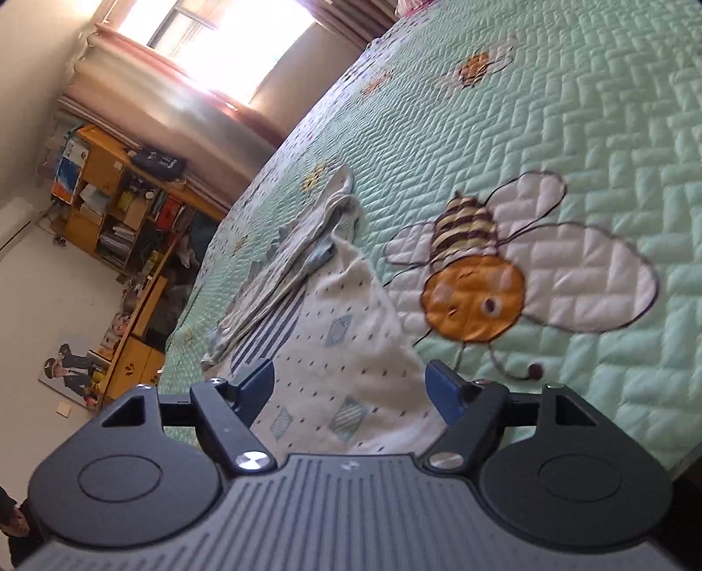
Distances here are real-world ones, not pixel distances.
Query: Report the point-to-point distance between pixel (200, 259) and pixel (263, 121).
Result: ~1.15 m
Query: What's the distance from my viewpoint to pixel (279, 366)?
Result: Estimated at 0.32 m.
Query: Which is closer to the camera if you compare pixel (200, 259) and pixel (581, 349)?
Result: It looks like pixel (581, 349) is nearer.
Query: Please give distance of pixel (607, 300) from pixel (279, 366).
Result: Somewhere around 0.29 m.
Query: Determine whether pixel (263, 121) is positioned at a distance of less than 1 m from the camera.
Result: no
Query: i need the depth for pixel (607, 300)
Result: About 0.12 m from the camera.
Query: Checking: how far is pixel (123, 147) from my camera right now?
Result: About 1.94 m from the camera.
Query: Pixel (138, 71) is less than 1.3 m from camera, true?
Result: no
